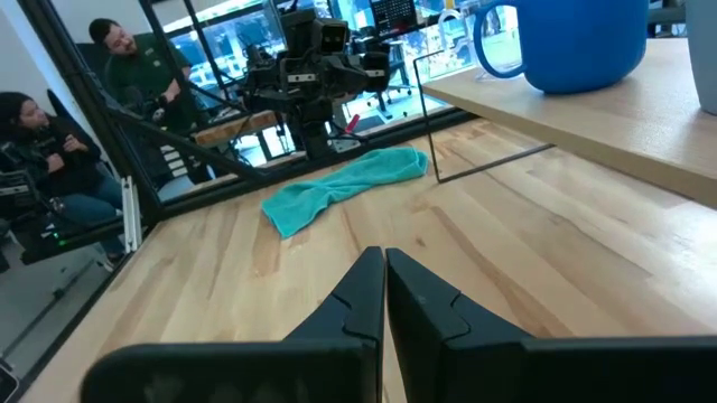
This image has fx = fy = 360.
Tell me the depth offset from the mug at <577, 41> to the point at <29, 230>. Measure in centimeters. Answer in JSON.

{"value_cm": 46.5}

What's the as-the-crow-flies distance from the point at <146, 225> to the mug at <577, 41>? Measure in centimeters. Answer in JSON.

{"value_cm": 76.3}

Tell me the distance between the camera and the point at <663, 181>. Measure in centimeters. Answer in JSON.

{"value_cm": 16.6}

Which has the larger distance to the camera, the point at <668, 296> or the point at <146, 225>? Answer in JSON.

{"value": "point at <146, 225>"}

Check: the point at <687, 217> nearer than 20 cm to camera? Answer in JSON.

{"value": false}

